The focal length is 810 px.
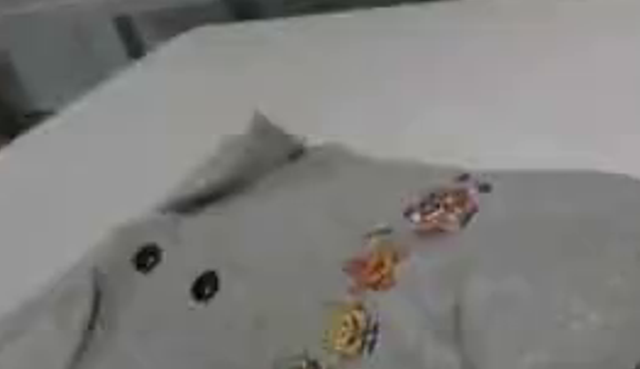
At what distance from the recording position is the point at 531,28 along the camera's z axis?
0.51 meters

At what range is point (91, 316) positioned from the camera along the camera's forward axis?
377 mm

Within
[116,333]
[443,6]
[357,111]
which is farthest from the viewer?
[443,6]

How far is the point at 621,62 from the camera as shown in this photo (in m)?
0.42

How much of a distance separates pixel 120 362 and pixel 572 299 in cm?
19.3

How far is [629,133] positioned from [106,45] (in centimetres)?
201.2

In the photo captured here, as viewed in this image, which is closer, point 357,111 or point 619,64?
point 619,64

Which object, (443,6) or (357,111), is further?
(443,6)

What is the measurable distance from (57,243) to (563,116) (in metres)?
0.31

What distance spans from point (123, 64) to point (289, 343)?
6.601 ft

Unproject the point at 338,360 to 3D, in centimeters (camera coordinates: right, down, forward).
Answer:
(0.7, 6.2, 28.7)

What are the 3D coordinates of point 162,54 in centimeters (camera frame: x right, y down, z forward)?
(-14.0, -11.8, 80.9)

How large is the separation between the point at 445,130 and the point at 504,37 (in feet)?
0.38

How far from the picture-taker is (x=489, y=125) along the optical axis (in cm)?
42.5

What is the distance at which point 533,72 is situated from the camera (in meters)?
0.46

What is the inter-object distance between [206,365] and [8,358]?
105mm

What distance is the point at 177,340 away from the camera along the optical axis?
1.124ft

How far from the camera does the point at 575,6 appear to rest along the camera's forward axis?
20.36 inches

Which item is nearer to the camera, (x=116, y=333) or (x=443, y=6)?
(x=116, y=333)

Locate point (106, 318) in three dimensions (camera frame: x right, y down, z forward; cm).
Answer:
(-9.1, 5.9, 37.6)

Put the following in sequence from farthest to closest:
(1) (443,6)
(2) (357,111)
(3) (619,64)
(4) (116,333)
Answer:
1. (1) (443,6)
2. (2) (357,111)
3. (3) (619,64)
4. (4) (116,333)

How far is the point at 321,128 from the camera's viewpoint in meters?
0.51

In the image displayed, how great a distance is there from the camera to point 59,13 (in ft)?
5.63
